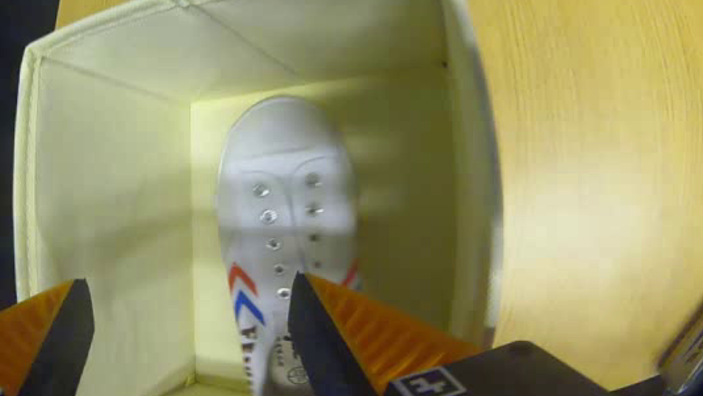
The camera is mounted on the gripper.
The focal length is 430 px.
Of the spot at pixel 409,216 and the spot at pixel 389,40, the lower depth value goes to the spot at pixel 389,40.
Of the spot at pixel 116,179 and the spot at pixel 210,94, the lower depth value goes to the spot at pixel 116,179.
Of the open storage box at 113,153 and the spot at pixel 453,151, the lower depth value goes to the open storage box at 113,153.
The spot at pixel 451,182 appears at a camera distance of 268 millimeters.
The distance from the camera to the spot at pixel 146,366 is 261 millimeters.
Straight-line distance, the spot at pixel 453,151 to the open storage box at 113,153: 205 millimeters.
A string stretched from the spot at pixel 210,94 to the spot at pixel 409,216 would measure 164 millimeters.
